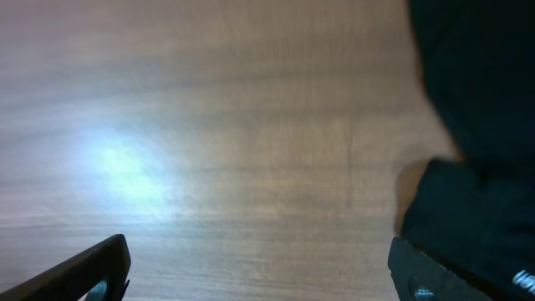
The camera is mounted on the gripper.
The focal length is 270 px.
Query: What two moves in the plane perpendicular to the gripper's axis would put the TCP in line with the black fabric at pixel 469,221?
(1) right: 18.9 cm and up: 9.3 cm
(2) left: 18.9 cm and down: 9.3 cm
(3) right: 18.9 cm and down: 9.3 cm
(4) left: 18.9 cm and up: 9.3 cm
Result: 3
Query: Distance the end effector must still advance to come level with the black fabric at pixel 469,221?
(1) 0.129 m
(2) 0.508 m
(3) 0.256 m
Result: 1
